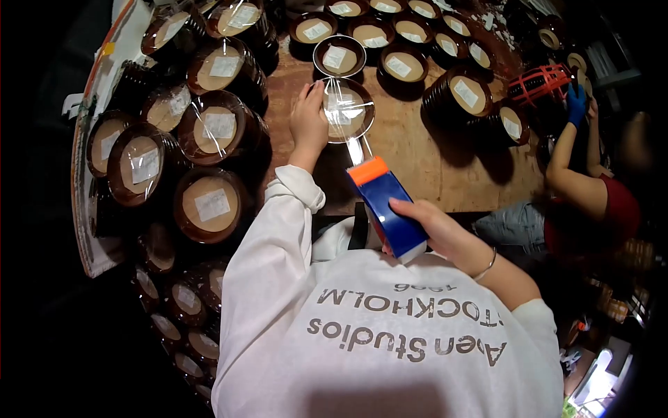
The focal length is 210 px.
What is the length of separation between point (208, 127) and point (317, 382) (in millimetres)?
447

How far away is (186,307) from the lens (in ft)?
1.324

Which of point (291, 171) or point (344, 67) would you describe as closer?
point (291, 171)

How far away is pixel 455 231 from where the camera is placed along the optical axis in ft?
0.809

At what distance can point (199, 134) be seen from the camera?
32.9 cm

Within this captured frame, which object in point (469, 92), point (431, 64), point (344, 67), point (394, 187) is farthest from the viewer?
point (431, 64)

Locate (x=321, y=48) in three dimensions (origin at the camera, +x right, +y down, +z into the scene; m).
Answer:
(-0.065, -0.454, 0.470)

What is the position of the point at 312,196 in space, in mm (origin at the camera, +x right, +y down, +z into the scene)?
(-50, -22, 325)

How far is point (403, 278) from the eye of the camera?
27.4 cm

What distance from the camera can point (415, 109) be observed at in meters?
0.581

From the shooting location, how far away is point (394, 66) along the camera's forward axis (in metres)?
0.518

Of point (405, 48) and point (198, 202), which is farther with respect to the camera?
point (405, 48)

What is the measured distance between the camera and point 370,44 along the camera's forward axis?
0.500 meters

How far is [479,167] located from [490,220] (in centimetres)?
19.6

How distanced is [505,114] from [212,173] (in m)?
0.772

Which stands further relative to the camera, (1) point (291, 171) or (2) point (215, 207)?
(2) point (215, 207)

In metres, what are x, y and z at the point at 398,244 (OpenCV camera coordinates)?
(0.072, 0.044, 0.279)

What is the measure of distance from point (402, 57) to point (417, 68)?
55 millimetres

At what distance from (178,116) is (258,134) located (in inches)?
8.06

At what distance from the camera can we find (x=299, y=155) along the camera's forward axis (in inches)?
13.78

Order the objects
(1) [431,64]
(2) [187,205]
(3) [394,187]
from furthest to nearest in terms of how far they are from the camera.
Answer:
1. (1) [431,64]
2. (2) [187,205]
3. (3) [394,187]

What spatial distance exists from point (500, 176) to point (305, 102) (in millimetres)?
717

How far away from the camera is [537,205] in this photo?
49.7cm
